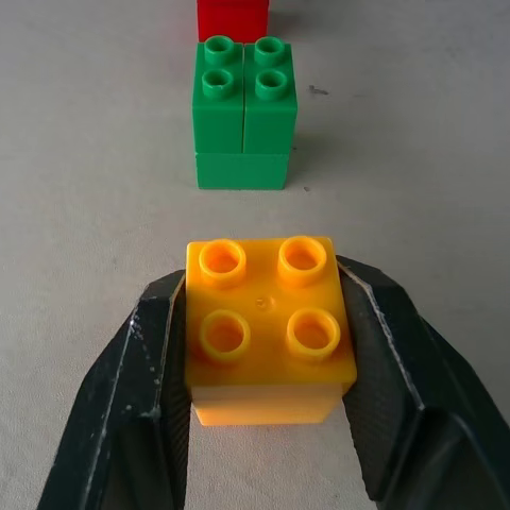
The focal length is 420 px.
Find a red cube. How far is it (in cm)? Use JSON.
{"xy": [232, 16], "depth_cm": 17.7}
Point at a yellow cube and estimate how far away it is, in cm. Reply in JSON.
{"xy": [269, 328], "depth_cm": 8.2}
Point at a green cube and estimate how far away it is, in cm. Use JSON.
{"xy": [237, 112], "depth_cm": 12.4}
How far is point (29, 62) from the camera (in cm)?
18.2
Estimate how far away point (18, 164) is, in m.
0.154
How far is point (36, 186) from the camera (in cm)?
14.8
